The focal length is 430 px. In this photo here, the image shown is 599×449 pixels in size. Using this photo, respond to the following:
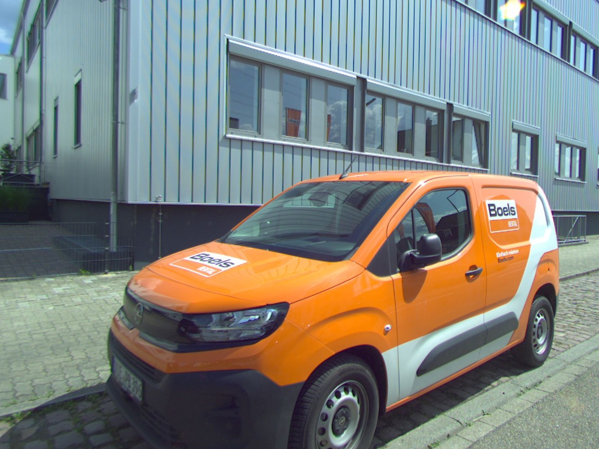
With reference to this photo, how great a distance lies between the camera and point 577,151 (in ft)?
60.7

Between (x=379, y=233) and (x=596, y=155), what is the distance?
72.2ft

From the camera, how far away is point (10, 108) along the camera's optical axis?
2877 centimetres

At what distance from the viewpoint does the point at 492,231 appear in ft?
11.2

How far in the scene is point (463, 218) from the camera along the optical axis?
3353 mm

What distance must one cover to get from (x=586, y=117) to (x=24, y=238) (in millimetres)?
22082

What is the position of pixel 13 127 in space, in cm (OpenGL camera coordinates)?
(-1881, 621, -2894)

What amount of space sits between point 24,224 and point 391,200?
15.1m

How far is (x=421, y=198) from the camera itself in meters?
3.01

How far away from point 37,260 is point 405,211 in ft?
26.2

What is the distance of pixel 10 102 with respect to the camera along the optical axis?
28.7 m

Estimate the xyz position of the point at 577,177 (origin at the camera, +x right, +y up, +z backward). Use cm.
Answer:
(1260, 204, -1850)

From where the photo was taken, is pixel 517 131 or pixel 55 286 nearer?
pixel 55 286

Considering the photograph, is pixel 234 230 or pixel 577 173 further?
pixel 577 173

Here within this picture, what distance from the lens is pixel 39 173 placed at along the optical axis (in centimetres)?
1633

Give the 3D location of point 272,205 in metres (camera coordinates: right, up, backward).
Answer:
(-0.23, 0.17, -3.80)

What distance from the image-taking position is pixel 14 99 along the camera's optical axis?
28.5 m

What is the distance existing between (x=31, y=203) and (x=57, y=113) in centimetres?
318

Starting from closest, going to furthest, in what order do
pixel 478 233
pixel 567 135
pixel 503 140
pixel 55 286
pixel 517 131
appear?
pixel 478 233, pixel 55 286, pixel 503 140, pixel 517 131, pixel 567 135

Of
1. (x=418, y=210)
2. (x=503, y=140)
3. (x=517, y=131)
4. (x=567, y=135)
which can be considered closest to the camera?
(x=418, y=210)

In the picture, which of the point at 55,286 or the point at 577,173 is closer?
the point at 55,286

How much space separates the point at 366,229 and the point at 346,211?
5.70 ft

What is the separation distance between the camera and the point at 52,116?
14.3m
